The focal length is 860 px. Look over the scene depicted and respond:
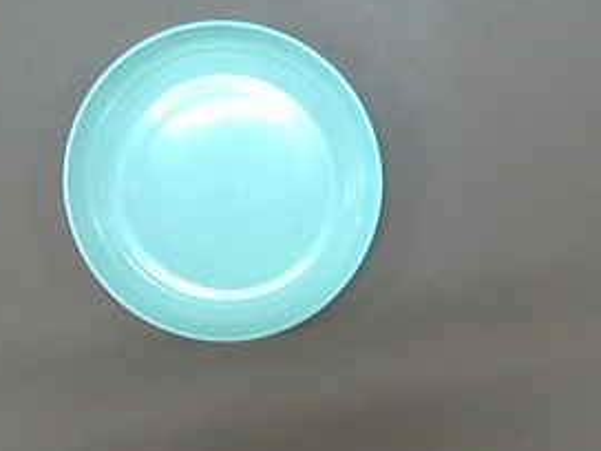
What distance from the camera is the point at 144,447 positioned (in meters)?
0.571

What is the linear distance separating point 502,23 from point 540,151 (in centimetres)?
8.4

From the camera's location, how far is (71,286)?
561mm

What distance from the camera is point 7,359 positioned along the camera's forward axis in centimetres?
56.5

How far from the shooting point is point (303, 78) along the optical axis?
53.9 centimetres

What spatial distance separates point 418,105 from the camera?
553 mm

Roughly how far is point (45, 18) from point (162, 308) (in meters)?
0.197

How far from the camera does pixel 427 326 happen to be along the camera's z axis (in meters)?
0.565

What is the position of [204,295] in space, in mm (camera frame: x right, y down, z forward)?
(-62, 45, 552)

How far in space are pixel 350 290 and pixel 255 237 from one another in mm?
72

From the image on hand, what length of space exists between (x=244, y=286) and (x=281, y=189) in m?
0.067

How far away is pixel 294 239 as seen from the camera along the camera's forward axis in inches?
21.76

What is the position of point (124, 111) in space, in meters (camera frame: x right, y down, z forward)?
(-0.110, -0.071, 0.541)

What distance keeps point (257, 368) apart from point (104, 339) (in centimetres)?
10.3

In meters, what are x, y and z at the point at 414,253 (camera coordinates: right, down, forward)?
(0.074, 0.019, 0.561)

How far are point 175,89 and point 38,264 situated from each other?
14.6 centimetres

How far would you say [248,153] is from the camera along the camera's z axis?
0.548 metres

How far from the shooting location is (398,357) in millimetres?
567
